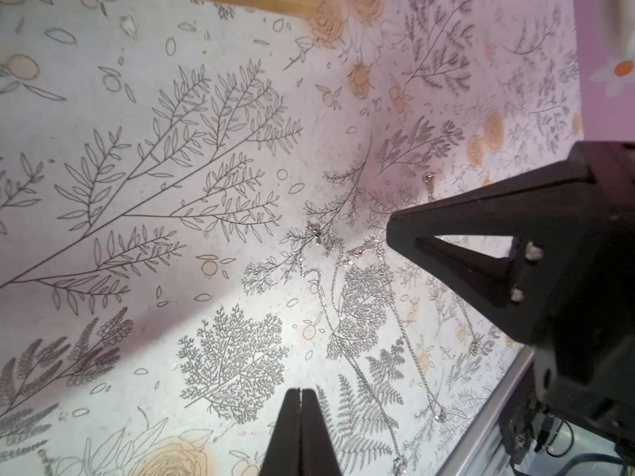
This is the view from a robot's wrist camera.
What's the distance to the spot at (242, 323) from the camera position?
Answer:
5.5 in.
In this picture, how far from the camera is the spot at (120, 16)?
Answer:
4.3 in.
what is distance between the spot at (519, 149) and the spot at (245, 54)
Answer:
12.0 in.
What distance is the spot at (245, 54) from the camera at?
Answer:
5.4 in.
